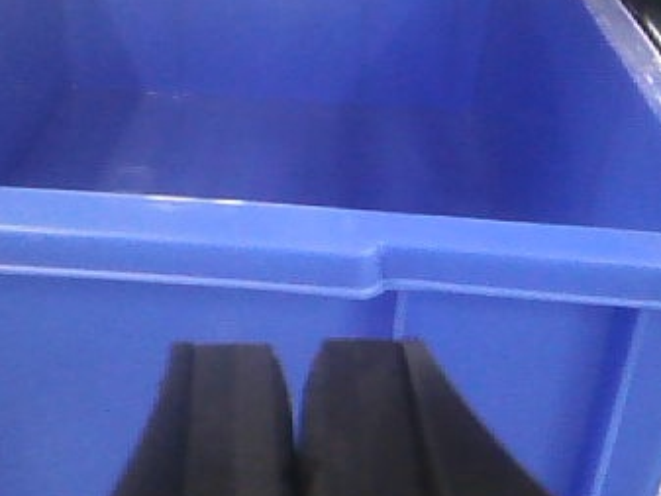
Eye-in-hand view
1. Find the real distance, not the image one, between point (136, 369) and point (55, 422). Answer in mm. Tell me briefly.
Somewhere around 35 millimetres.
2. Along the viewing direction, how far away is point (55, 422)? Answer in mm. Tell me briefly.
I'd say 312 millimetres.
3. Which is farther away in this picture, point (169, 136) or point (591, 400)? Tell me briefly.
Looks like point (169, 136).
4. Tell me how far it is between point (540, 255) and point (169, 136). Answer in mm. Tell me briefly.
438 millimetres
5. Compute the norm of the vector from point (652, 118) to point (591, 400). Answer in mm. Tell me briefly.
Straight line: 110 millimetres.
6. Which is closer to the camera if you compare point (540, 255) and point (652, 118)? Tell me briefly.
That would be point (540, 255).
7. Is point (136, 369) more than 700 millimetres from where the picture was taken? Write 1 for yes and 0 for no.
0
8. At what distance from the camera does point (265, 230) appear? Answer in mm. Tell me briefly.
Roughly 279 millimetres.
